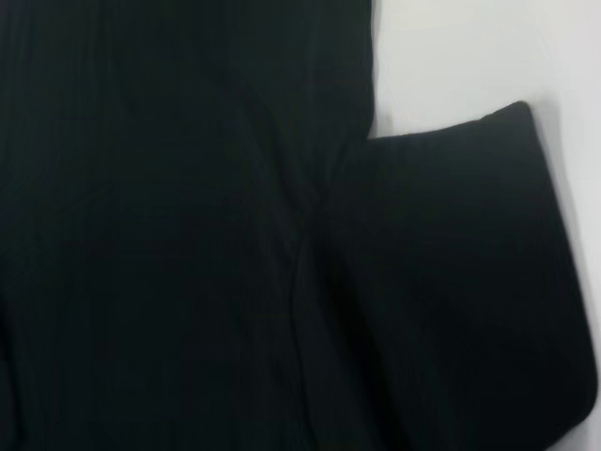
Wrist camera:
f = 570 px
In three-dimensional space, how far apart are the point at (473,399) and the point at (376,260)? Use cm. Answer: Roughly 7.6 centimetres.
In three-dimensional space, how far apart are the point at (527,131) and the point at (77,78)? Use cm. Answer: Roughly 37.2 centimetres.
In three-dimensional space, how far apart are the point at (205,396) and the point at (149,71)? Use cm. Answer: Roughly 23.3 centimetres.
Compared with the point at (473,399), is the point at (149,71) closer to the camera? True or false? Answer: False.
